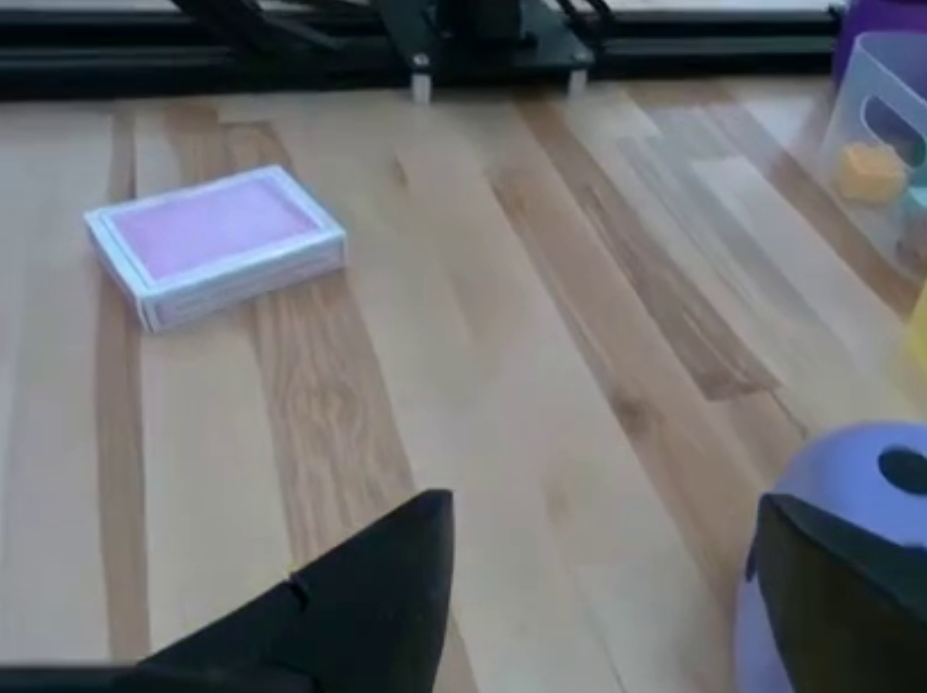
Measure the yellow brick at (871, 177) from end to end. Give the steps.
Real span ≈ 3.2 cm
Opposite edges: (868, 203), (876, 144)
Span in the image = √((876 - 868)² + (203 - 144)²) = 60 px
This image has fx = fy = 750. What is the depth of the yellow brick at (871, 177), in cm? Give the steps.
Distance = focal length × real span / span in the image = 750 × 3.2 / 60 = 40.0 cm
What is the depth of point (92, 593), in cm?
22.8
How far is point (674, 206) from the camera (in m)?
0.423
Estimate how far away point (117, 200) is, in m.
0.358
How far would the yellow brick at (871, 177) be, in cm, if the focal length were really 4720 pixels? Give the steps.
Distance = focal length × real span / span in the image = 4720 × 3.2 / 60 = 251.7 cm
